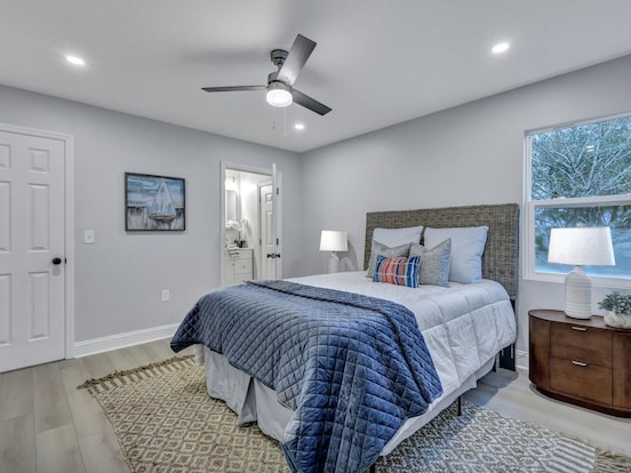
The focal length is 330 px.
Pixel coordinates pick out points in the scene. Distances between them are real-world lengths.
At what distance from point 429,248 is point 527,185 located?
3.31ft

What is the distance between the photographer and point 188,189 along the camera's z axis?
157 inches

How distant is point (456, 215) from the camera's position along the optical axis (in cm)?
326

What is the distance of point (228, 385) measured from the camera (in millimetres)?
2282

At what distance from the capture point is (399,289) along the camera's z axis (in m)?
2.56

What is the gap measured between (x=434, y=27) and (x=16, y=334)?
4127mm

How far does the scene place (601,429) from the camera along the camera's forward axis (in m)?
1.99

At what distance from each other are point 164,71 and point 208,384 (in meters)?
2.45

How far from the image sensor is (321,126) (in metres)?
3.92

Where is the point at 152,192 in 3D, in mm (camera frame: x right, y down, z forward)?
(-1821, -493, 3730)

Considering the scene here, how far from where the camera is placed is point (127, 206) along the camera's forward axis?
3.56 metres

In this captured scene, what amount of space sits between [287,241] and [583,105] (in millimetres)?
3712

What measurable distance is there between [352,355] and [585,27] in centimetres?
247

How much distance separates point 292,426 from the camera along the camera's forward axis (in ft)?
4.38

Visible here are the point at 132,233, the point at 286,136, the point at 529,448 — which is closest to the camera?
the point at 529,448

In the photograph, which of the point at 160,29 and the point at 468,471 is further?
the point at 160,29

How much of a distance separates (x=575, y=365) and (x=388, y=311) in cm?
156

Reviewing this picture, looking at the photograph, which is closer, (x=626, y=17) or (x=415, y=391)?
(x=415, y=391)

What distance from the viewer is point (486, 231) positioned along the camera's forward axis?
2.97m

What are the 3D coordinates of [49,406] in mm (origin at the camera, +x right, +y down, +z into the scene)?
(-1840, 1176, 2329)

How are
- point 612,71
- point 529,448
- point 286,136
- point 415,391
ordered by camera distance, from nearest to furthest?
point 415,391, point 529,448, point 612,71, point 286,136

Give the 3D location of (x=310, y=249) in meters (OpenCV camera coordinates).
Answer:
(-0.07, 0.20, 5.05)

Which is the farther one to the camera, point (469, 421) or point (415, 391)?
point (469, 421)
